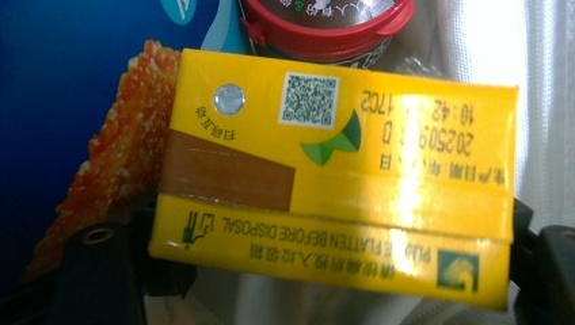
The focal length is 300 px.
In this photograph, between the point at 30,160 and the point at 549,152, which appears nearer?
the point at 30,160

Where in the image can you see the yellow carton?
(335, 197)

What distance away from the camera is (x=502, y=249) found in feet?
0.195

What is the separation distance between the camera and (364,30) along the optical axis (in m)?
0.093

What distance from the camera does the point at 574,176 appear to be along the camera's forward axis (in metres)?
0.150

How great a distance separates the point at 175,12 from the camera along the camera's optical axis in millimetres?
69

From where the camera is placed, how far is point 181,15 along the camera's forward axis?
0.071m

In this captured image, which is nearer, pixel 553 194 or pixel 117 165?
pixel 117 165

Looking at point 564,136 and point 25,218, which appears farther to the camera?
point 564,136

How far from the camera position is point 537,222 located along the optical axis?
0.148 meters

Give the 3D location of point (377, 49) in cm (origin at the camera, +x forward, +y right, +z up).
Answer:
(11.0, 3.4, 4.3)

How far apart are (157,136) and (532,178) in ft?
0.581

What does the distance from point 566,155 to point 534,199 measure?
0.029 metres

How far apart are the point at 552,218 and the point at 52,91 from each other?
204mm

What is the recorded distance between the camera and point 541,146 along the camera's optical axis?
151 mm

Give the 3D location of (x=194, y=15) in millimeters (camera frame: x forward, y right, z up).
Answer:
(76, -24, 38)

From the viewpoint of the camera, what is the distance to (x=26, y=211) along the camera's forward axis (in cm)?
5.2

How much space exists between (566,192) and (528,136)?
0.115 feet
